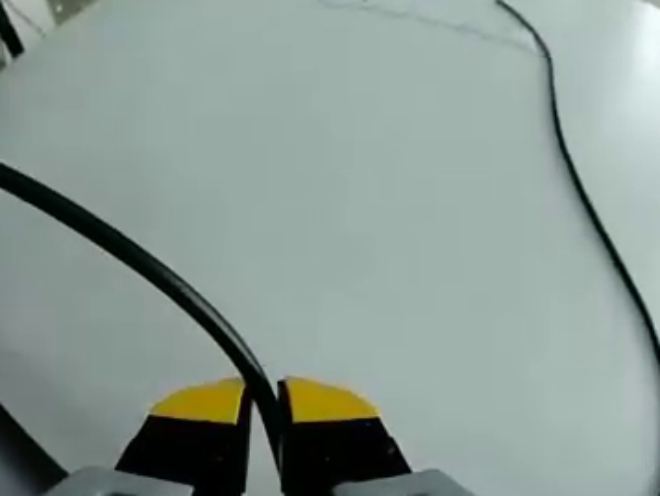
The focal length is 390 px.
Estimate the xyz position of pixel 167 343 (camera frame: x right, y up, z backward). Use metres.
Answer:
(-0.094, -0.060, -0.216)

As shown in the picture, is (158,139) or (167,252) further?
(158,139)

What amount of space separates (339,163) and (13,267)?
274mm

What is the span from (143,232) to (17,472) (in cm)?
19.9

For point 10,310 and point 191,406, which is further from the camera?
point 10,310

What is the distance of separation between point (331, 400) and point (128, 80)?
0.417m

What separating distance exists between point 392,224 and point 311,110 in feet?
0.449

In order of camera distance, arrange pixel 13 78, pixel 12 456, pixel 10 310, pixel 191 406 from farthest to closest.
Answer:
pixel 13 78
pixel 10 310
pixel 12 456
pixel 191 406

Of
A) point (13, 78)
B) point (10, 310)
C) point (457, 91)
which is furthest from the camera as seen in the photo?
point (13, 78)

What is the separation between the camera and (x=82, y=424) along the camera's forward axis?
182mm

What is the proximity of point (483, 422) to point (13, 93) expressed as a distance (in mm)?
617

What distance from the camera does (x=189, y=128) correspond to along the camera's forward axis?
318mm

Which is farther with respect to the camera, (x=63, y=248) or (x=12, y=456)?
(x=63, y=248)

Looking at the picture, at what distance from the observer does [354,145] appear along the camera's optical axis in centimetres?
30.7

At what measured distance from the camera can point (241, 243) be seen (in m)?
0.256

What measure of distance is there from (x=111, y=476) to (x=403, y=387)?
17.7 centimetres

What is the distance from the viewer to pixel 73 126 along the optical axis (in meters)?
0.324

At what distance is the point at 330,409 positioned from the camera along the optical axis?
89mm

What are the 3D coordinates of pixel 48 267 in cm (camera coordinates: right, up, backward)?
(-20.6, -2.2, -23.7)

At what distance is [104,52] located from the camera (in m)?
0.409

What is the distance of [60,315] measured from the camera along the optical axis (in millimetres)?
218

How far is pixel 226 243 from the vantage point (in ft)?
0.839

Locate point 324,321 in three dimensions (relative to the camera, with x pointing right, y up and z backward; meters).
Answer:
(-0.002, -0.043, -0.228)
